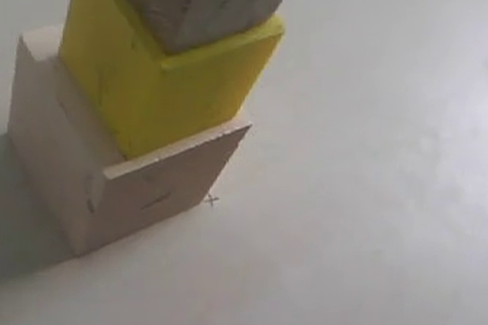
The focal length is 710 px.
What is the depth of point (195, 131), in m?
0.31
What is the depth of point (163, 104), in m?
0.27
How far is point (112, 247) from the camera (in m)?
0.37
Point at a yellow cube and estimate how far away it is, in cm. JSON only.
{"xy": [156, 98], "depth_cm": 26.7}
